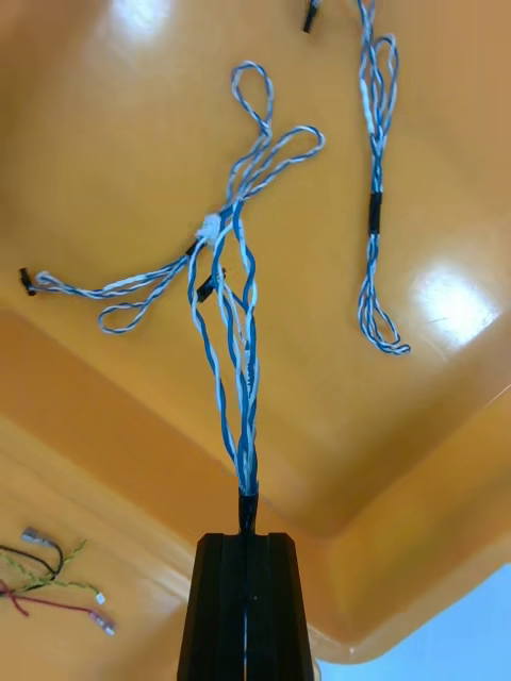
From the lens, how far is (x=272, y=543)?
3.77 inches

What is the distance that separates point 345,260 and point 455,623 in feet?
0.905

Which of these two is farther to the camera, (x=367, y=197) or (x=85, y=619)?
(x=85, y=619)

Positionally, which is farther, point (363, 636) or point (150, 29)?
point (363, 636)

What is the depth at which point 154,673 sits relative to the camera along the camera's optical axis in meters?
0.308

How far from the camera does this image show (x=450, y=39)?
0.180m

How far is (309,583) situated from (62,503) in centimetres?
14.0

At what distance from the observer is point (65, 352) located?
8.89 inches

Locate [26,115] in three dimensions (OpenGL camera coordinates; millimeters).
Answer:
(-101, 103, -191)

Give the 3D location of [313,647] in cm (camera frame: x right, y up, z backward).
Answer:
(3.4, -15.5, -21.0)

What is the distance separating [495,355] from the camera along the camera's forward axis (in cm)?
22.7

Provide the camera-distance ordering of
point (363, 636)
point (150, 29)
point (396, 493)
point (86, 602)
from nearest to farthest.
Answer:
point (150, 29) → point (363, 636) → point (396, 493) → point (86, 602)

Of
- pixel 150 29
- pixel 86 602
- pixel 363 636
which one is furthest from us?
pixel 86 602

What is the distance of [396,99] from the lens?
7.37 inches

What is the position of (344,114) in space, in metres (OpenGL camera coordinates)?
(0.044, 0.102, -0.189)

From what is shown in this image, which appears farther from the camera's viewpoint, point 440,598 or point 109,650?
point 109,650

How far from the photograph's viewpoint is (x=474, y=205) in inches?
7.95

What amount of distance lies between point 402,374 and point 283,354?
0.220ft

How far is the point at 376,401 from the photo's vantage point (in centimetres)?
23.6

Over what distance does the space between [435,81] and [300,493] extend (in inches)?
8.94

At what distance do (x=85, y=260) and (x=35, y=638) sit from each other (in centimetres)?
27.7

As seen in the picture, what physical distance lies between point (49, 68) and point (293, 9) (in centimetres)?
11.0

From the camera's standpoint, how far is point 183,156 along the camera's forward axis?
0.642ft
